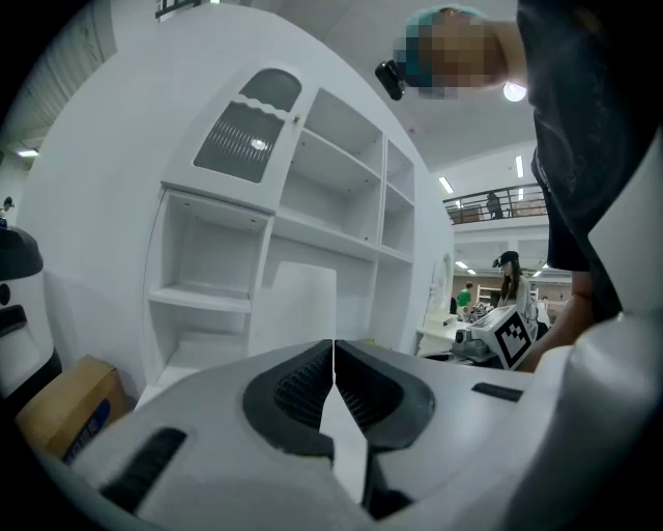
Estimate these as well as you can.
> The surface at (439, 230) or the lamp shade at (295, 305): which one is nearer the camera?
lamp shade at (295, 305)
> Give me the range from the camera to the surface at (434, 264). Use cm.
145.0
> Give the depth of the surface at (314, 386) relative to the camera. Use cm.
8.2
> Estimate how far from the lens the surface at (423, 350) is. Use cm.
122.2
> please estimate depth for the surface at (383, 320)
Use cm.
84.6
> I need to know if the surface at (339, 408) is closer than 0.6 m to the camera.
Yes
